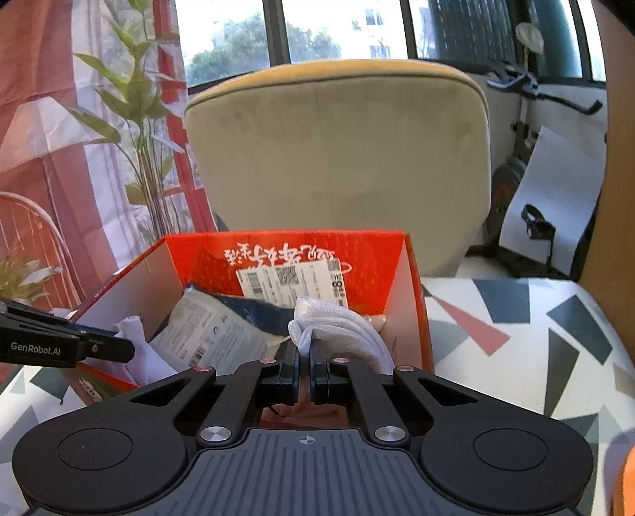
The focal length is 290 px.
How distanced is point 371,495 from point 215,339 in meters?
0.261

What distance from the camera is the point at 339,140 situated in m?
0.322

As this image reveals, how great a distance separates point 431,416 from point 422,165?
0.340m

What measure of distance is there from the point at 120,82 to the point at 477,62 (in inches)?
70.25

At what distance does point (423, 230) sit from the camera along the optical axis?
0.410 m

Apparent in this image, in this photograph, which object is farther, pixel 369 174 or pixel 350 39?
pixel 350 39

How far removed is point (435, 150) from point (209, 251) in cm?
31.0

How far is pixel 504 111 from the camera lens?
1165mm

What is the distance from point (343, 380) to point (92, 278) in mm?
668

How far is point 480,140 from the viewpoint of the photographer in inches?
11.66

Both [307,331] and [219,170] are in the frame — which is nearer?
[307,331]

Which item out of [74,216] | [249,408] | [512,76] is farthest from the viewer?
[512,76]

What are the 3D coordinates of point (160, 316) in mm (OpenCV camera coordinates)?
(-188, 51, 357)

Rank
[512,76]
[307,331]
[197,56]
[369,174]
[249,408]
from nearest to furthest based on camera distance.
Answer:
[249,408] → [307,331] → [369,174] → [512,76] → [197,56]

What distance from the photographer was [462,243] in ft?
1.459

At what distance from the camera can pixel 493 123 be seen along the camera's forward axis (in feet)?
4.009

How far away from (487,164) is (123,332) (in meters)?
0.467

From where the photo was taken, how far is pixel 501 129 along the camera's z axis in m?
1.222

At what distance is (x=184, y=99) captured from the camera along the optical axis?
72.6cm

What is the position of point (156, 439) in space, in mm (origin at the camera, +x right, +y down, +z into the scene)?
(-31, 34, 50)

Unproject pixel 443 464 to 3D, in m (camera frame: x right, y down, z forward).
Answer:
(0.027, 0.036, 0.044)

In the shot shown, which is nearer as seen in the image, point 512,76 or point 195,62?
point 512,76

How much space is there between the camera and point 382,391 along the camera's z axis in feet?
0.248
